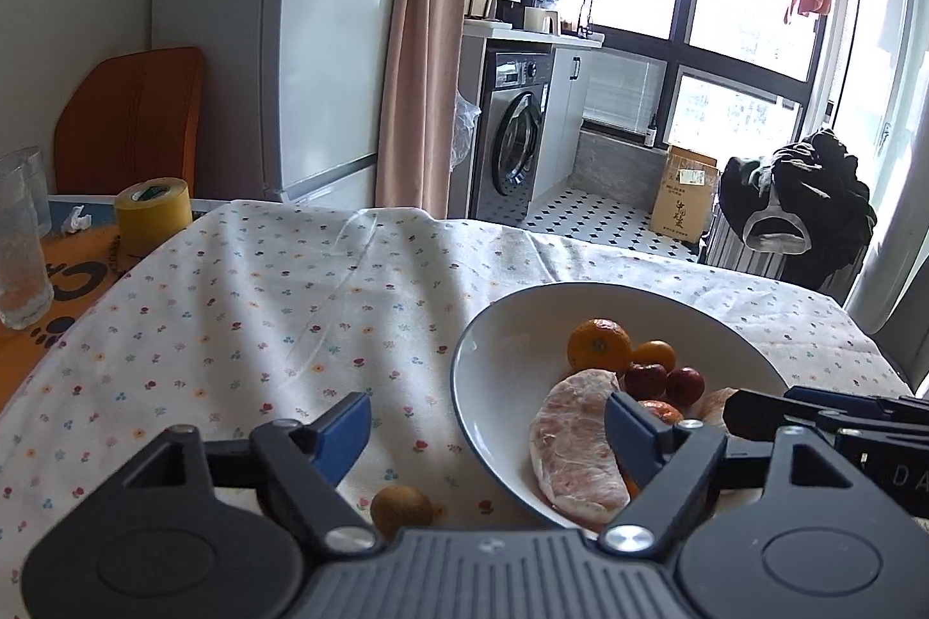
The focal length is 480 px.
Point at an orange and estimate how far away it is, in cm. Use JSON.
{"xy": [599, 344], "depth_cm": 28.3}
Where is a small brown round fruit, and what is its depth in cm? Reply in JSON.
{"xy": [685, 384], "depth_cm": 26.8}
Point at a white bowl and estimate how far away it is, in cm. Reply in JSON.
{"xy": [511, 355], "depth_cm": 27.8}
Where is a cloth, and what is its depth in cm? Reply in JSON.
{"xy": [813, 173], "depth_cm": 94.6}
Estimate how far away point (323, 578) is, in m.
0.050
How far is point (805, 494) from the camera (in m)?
0.061
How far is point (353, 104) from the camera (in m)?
0.992
